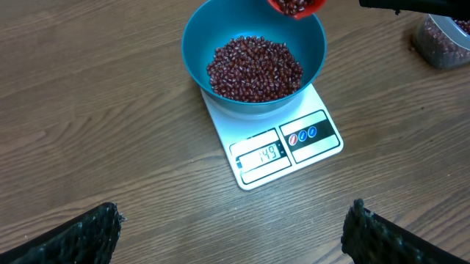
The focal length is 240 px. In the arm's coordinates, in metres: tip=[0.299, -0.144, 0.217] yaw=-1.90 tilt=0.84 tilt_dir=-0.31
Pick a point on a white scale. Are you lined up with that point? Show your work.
White scale: pixel (276, 141)
Spot straight below the gripper: (238, 225)
Error right in the picture ≈ 0.051 m
Error up in the picture ≈ 0.104 m
Picture right, in the arm's axes = (cos(yaw), sin(yaw)) = (cos(-1.90), sin(-1.90)) = (-0.323, -0.946)
Picture up, in the arm's axes = (-sin(yaw), cos(yaw)) = (0.946, -0.323)
Move = error right * picture right + error up * picture up = 0.051 * (-0.323, -0.946) + 0.104 * (0.946, -0.323) = (0.082, -0.082) m
Goal = tip + move = (0.299, -0.144) + (0.082, -0.082) = (0.381, -0.226) m
Length of the move = sqrt(0.082^2 + (-0.082)^2) = 0.116 m
Lined up (within 0.02 m)? 0.116 >= 0.02, so no
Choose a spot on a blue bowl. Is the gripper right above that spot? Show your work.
Blue bowl: pixel (225, 19)
Spot straight below the gripper: (238, 225)
Error right in the picture ≈ -0.017 m
Error up in the picture ≈ 0.263 m
Picture right, in the arm's axes = (cos(yaw), sin(yaw)) = (cos(-1.90), sin(-1.90)) = (-0.323, -0.946)
Picture up, in the arm's axes = (-sin(yaw), cos(yaw)) = (0.946, -0.323)
Move = error right * picture right + error up * picture up = -0.017 * (-0.323, -0.946) + 0.263 * (0.946, -0.323) = (0.254, -0.069) m
Goal = tip + move = (0.299, -0.144) + (0.254, -0.069) = (0.553, -0.213) m
Length of the move = sqrt(0.254^2 + (-0.069)^2) = 0.263 m
Lined up (within 0.02 m)? 0.263 >= 0.02, so no
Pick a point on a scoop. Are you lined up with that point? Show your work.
Scoop: pixel (304, 13)
Spot straight below the gripper: (238, 225)
Error right in the picture ≈ 0.062 m
Error up in the picture ≈ 0.180 m
Picture right, in the arm's axes = (cos(yaw), sin(yaw)) = (cos(-1.90), sin(-1.90)) = (-0.323, -0.946)
Picture up, in the arm's axes = (-sin(yaw), cos(yaw)) = (0.946, -0.323)
Move = error right * picture right + error up * picture up = 0.062 * (-0.323, -0.946) + 0.180 * (0.946, -0.323) = (0.150, -0.117) m
Goal = tip + move = (0.299, -0.144) + (0.150, -0.117) = (0.449, -0.261) m
Length of the move = sqrt(0.150^2 + (-0.117)^2) = 0.190 m
Lined up (within 0.02 m)? 0.190 >= 0.02, so no
